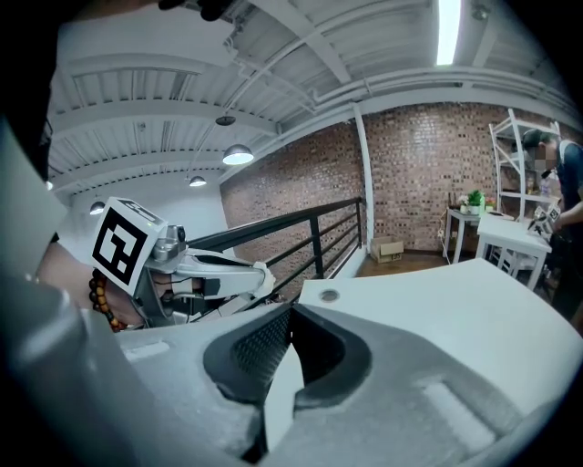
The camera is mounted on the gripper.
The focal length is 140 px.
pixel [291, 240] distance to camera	3.41 m
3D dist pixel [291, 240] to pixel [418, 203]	2.69 m
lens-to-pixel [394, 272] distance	1.56 m
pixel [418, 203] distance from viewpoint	1.62 m
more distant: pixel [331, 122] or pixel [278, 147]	pixel [278, 147]
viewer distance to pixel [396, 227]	1.93 m
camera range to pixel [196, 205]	4.47 m
